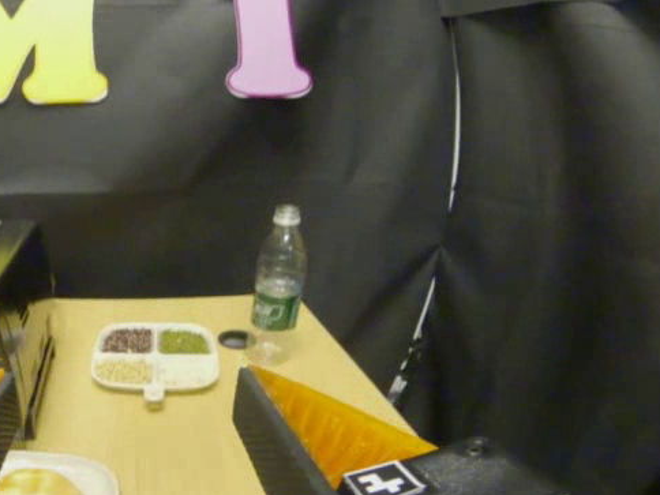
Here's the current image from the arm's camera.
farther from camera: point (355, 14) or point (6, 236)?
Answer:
point (355, 14)
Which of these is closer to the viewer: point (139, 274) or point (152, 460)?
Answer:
point (152, 460)
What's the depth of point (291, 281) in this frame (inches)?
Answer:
20.3
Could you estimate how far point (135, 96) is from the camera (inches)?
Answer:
25.2
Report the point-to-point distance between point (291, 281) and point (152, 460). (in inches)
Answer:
10.6
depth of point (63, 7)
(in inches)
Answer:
21.3
